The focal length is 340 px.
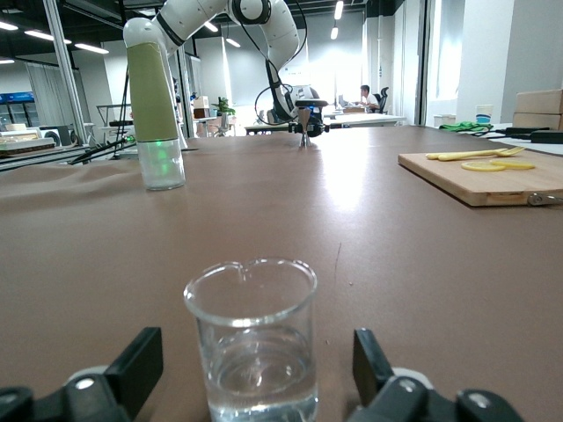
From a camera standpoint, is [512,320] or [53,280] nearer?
[512,320]

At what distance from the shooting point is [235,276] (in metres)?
0.261

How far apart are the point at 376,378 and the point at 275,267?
0.533ft

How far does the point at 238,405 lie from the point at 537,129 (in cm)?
119.4

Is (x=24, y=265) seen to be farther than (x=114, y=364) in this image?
Yes

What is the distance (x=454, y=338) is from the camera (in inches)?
7.03

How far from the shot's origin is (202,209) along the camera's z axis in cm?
44.8

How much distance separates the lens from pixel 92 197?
1.817 feet

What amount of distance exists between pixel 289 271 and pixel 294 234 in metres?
0.080

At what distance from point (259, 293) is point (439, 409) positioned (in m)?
0.149

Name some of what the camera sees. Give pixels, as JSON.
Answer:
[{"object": "glass beaker", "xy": [253, 339]}]

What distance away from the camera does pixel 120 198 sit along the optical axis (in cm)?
54.4

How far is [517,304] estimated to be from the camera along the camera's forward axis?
20.3 centimetres

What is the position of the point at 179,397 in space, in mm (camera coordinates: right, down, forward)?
(-47, 83, 152)

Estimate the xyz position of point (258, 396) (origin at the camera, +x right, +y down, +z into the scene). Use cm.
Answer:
(-1.1, 7.6, 14.0)

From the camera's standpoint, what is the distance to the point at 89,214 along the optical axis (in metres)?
0.461

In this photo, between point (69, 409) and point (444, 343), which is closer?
point (69, 409)

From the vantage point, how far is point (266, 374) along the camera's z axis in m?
0.158
